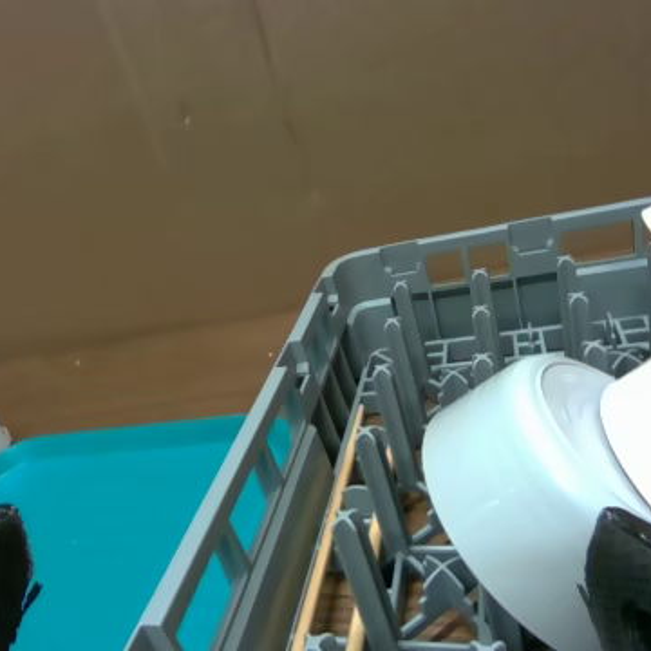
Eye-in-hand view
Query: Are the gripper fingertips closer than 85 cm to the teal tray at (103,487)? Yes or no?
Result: yes
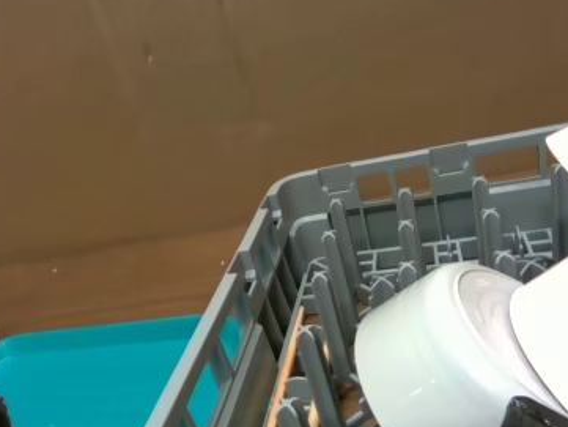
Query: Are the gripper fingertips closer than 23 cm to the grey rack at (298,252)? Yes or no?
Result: no
